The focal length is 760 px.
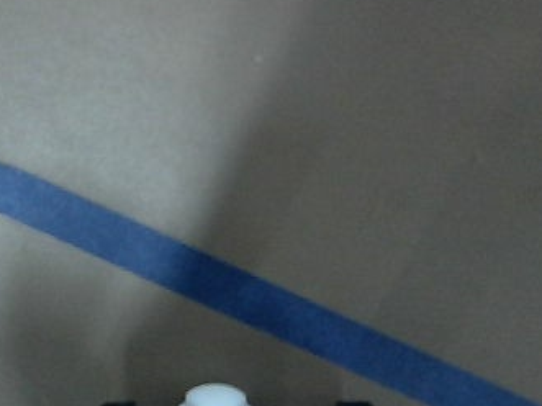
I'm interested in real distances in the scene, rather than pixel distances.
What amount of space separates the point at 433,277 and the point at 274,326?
0.033 m

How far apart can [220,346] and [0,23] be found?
0.077m

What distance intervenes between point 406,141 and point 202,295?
50 mm

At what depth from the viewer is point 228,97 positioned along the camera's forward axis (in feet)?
0.474

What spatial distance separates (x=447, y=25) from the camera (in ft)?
0.476

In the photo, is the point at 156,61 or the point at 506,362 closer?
the point at 156,61

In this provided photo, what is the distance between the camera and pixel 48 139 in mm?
143

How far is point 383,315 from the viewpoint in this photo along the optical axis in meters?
0.157

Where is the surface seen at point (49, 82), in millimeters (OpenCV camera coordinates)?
(-42, -23, 140)

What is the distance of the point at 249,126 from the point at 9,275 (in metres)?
0.057

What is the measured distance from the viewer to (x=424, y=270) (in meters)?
0.156

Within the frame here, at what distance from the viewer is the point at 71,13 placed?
0.138 metres

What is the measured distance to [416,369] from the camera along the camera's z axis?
16.1 centimetres

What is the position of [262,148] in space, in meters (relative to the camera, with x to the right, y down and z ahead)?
(-0.002, -0.011, 0.147)

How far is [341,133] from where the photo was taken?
14.8cm

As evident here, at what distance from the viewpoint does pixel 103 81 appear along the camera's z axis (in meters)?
0.141

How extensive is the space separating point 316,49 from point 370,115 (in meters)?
0.016

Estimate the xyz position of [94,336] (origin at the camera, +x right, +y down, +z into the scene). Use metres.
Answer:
(-0.036, 0.027, 0.153)

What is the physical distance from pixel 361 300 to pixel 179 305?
3.6 centimetres
